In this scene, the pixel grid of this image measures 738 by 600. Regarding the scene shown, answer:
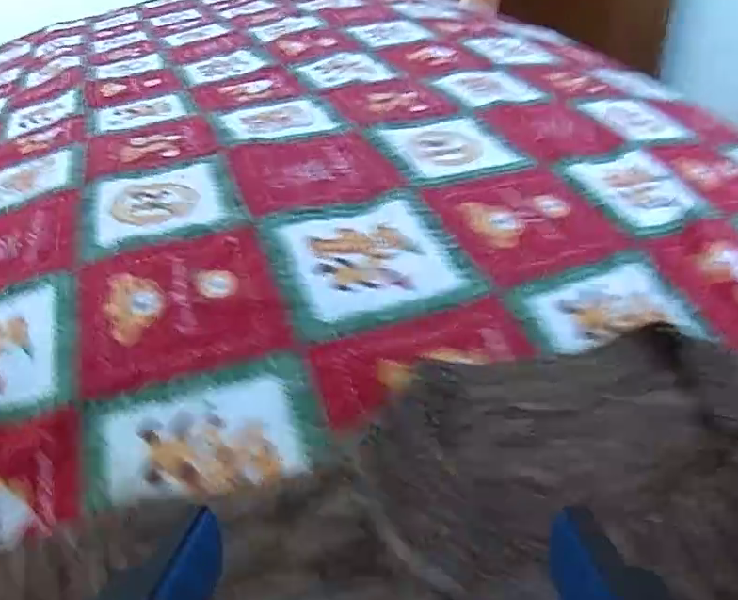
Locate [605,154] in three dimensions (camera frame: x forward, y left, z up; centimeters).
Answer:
(38.8, -17.0, 11.0)

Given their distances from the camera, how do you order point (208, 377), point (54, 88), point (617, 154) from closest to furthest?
point (208, 377), point (617, 154), point (54, 88)

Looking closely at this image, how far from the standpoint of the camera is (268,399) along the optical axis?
22.2 cm

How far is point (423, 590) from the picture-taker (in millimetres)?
148

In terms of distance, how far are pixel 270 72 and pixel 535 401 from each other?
0.439 meters

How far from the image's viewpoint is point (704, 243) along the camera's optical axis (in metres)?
0.304

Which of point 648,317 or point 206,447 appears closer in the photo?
point 206,447

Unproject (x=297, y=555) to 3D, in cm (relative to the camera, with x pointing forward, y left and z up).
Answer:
(16.0, 2.2, -7.6)

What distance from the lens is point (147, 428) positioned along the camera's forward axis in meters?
0.209

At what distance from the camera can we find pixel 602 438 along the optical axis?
199 millimetres

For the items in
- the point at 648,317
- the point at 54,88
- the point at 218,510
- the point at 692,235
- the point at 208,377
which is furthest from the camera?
the point at 54,88

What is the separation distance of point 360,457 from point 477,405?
51mm

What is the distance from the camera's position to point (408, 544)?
0.160 metres

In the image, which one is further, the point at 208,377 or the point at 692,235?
the point at 692,235

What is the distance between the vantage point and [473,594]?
14.8 centimetres

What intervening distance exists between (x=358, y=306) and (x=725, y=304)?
0.628ft

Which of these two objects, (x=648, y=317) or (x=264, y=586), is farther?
(x=648, y=317)

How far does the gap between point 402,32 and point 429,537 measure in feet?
1.973

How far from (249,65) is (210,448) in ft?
1.508

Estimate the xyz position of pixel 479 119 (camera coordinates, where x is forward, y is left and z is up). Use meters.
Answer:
(0.429, -0.085, 0.142)

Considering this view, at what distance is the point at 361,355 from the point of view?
0.242 metres

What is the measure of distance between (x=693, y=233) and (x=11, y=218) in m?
0.431

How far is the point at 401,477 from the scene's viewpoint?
181 millimetres
